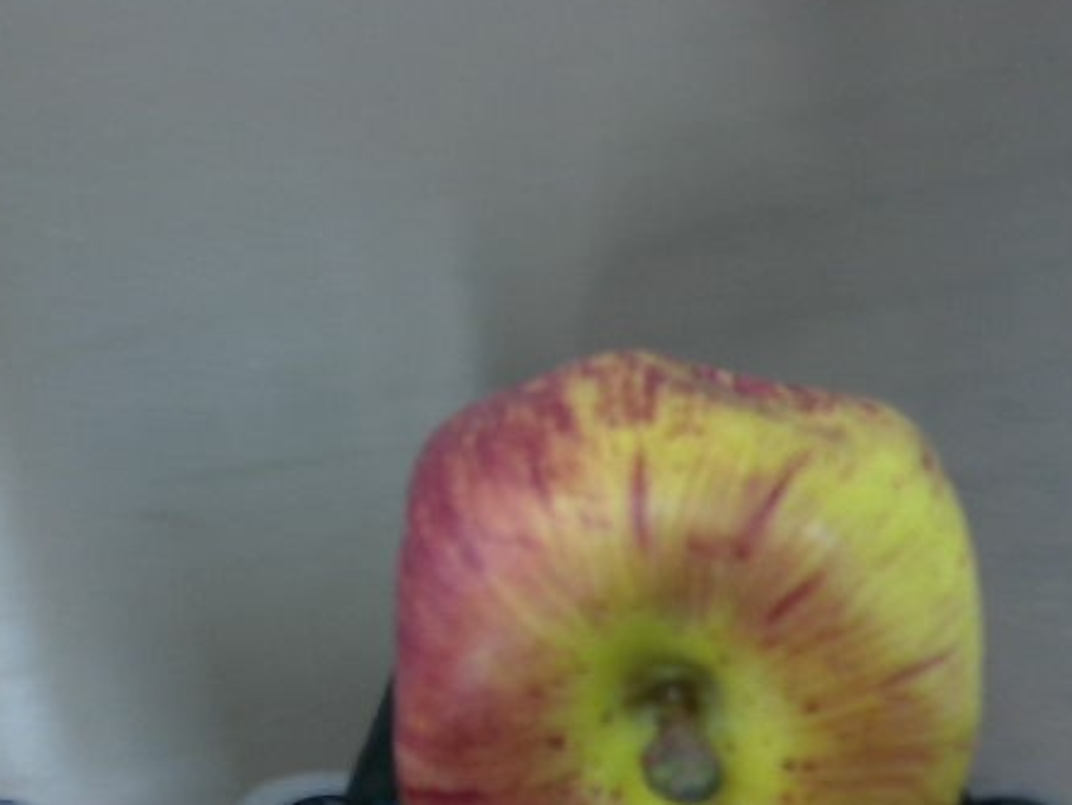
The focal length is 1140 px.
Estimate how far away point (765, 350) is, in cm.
20.6
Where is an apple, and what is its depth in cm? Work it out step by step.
Position in the image: (687, 682)
Opposite edges: (398, 643), (981, 643)
Size in pixels = 981 - 398 = 583 px
Physical size ~ 5.8 cm
Depth = focal length * physical size / size in pixels = 1140 * 5.8 / 583 = 11.3 cm
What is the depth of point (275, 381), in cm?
20.6
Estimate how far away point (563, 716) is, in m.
0.11
